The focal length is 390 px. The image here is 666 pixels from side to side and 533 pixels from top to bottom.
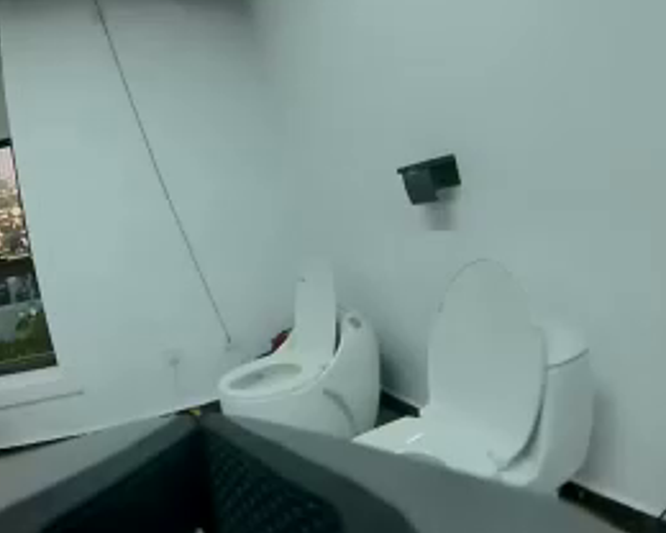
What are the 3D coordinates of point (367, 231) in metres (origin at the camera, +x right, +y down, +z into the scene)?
(0.155, -0.151, 1.759)

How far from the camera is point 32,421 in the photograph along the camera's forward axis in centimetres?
160.0

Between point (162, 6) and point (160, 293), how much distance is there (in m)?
1.678

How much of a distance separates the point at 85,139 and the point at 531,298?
2040 mm

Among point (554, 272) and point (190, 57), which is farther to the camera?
point (190, 57)

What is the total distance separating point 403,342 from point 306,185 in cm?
94.7

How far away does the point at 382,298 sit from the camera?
179.0 cm

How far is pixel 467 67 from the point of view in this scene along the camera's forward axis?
3.550ft

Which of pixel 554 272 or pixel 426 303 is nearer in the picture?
pixel 554 272

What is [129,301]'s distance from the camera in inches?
71.37

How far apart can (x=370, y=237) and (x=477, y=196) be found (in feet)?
2.007

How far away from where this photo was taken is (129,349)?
182.8cm

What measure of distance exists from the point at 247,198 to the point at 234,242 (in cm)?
25.4

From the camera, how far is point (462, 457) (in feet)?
2.863

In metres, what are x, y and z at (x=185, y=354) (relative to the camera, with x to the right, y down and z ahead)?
(-0.769, 0.496, 1.971)

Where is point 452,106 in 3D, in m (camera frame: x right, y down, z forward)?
(0.387, -0.480, 1.182)

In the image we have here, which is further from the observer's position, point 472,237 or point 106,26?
point 106,26

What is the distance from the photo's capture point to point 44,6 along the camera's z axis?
57.42 inches

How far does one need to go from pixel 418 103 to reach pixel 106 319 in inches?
68.70

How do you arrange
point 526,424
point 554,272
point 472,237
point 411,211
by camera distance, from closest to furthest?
point 526,424
point 554,272
point 472,237
point 411,211

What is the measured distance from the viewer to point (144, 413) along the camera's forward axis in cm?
188.7

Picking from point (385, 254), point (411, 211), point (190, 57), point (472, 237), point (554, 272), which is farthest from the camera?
point (190, 57)

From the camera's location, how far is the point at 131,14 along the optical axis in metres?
1.705
